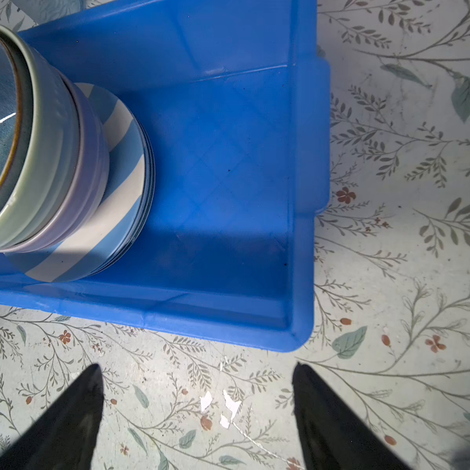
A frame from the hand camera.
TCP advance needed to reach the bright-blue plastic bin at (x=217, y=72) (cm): 25.4
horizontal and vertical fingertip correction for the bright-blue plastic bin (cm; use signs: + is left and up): (-2.2, 10.0)
